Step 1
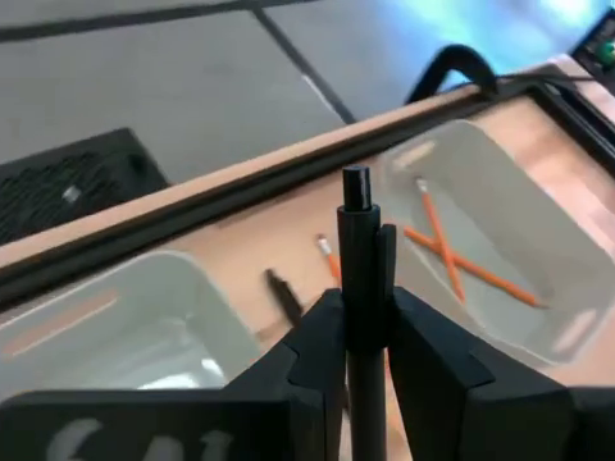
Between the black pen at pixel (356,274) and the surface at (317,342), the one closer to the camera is the surface at (317,342).
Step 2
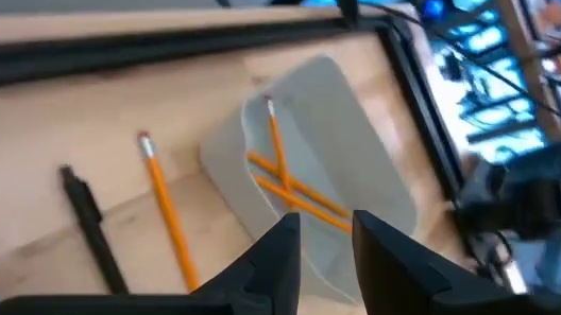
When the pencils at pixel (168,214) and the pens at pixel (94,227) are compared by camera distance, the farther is the pencils.
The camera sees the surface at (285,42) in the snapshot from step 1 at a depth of 1860 millimeters.
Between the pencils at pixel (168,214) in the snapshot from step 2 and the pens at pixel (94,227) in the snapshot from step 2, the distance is 51 millimeters.
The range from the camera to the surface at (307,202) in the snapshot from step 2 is 354 millimeters.
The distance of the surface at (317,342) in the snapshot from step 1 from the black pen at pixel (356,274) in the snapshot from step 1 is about 26 millimeters.
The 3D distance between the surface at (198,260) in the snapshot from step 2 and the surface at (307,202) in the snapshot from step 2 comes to 131 millimeters.
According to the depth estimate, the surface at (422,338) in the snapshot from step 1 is 75 millimeters from the camera.
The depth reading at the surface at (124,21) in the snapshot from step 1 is 1663 millimeters.
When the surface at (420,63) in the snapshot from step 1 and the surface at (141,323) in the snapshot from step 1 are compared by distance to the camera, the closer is the surface at (141,323) in the snapshot from step 1.
